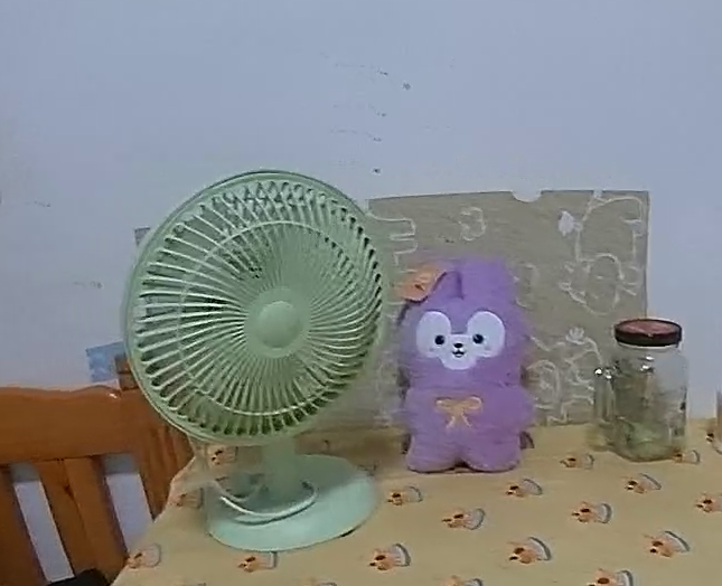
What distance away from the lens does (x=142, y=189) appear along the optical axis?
2.602 ft

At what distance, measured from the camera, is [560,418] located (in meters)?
0.792

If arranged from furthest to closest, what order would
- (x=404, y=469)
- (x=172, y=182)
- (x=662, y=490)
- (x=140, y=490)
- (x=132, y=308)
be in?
(x=140, y=490) → (x=172, y=182) → (x=404, y=469) → (x=662, y=490) → (x=132, y=308)

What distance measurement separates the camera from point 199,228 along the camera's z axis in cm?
49.6

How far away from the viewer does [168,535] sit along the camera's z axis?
63.5 centimetres

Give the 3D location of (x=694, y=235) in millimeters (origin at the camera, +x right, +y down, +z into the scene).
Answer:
(378, -81, 735)

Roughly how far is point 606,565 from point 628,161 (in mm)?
456

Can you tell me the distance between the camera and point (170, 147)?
30.78 inches

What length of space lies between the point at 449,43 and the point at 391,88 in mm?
81

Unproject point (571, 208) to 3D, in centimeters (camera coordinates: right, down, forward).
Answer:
(23.1, -10.1, 75.2)

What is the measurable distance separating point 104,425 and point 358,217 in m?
0.472

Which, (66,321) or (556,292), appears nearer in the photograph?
(556,292)

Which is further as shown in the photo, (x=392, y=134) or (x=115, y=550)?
(x=115, y=550)

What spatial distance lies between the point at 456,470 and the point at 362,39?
486 mm

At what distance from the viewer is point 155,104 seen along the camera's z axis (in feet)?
2.540

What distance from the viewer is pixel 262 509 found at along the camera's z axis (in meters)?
0.618

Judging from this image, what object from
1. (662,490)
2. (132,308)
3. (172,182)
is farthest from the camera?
(172,182)

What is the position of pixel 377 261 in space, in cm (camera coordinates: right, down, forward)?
(1.3, -2.6, 56.7)

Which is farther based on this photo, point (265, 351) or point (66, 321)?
point (66, 321)

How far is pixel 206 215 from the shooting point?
1.628ft

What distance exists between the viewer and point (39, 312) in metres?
0.831

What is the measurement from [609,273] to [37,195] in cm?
70.3

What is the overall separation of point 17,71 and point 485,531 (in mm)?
783
